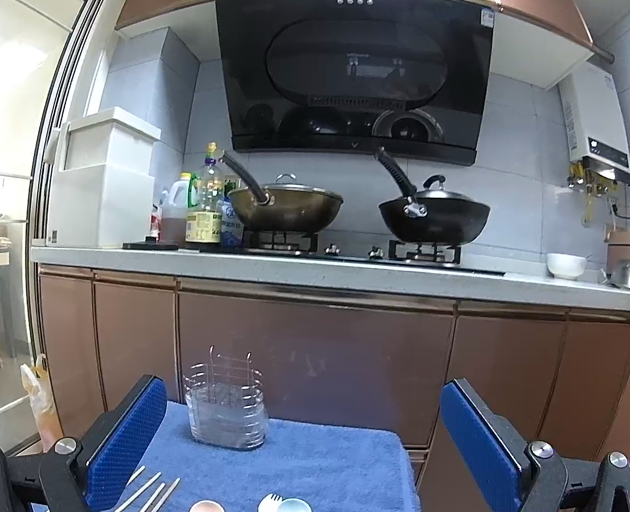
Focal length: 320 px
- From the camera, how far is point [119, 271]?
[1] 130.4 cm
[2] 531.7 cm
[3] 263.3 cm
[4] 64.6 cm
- [4] 64.6 cm
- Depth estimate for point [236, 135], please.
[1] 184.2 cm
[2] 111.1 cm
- [2] 111.1 cm
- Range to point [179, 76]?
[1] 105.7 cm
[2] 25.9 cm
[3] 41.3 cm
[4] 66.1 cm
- [1] 105.7 cm
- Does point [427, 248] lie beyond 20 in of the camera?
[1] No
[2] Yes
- [2] Yes
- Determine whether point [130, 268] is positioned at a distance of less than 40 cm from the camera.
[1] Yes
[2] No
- [2] No
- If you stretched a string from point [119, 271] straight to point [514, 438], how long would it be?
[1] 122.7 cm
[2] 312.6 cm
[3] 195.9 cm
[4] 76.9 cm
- [4] 76.9 cm
